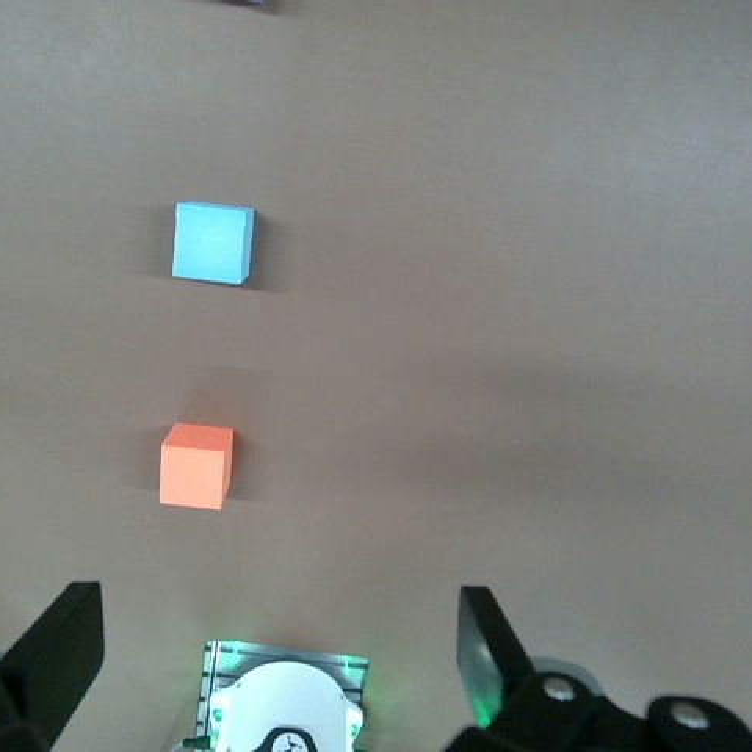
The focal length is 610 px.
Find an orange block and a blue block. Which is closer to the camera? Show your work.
Orange block: at (195, 469), depth ≈ 57.7 cm
Blue block: at (215, 243), depth ≈ 51.6 cm
Comparison: 51.6 < 57.7
Closer to the camera: blue block
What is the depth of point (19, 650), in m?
0.117
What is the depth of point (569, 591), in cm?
69.0
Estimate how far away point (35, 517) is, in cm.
65.8
